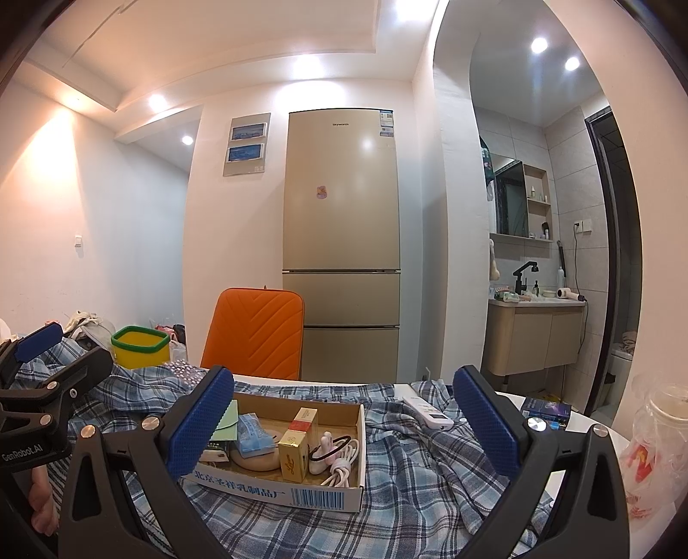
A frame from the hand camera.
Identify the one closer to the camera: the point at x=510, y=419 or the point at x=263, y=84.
The point at x=510, y=419
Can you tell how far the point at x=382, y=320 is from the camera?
About 4 feet
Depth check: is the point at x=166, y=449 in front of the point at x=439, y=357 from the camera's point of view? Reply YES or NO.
YES
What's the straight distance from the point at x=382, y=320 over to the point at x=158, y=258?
About 10 feet
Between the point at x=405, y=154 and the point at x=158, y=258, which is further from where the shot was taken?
The point at x=158, y=258
